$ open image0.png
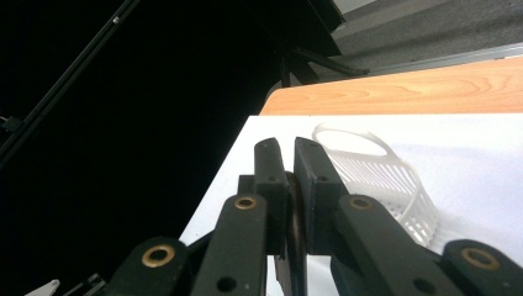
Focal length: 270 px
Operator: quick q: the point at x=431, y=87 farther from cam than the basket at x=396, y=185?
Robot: Yes
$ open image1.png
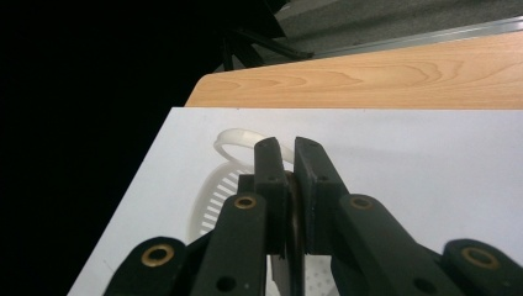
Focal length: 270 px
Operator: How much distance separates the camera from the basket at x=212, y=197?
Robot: Roughly 237 mm
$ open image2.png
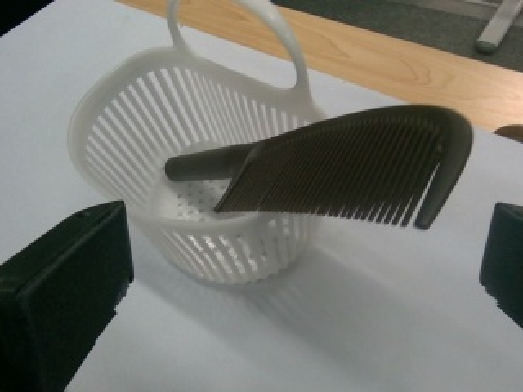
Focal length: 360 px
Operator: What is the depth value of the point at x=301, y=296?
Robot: Roughly 216 mm
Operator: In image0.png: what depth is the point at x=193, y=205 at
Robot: Roughly 1317 mm
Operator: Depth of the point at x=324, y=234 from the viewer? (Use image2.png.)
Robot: Roughly 234 mm
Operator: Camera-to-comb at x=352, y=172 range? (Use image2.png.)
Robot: Roughly 115 mm
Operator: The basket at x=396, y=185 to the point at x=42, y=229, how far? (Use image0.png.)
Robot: Roughly 1162 mm
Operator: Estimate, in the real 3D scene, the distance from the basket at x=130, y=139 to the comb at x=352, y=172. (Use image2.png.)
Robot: Roughly 166 mm
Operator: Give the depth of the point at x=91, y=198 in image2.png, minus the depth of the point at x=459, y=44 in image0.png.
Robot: -865 mm
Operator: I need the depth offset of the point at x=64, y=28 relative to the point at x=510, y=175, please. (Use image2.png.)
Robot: Roughly 184 mm
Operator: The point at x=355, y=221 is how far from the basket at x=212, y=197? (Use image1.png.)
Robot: Roughly 187 mm
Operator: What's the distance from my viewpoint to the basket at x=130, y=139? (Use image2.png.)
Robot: Roughly 232 mm
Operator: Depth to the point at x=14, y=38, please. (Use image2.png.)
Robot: Roughly 423 mm
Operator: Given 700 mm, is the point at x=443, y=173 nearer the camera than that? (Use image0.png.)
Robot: Yes
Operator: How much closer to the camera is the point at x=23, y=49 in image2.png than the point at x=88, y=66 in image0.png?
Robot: 583 mm
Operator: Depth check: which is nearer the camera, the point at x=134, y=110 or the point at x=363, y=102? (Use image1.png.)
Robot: The point at x=363, y=102
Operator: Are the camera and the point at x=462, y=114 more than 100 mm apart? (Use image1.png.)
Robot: Yes
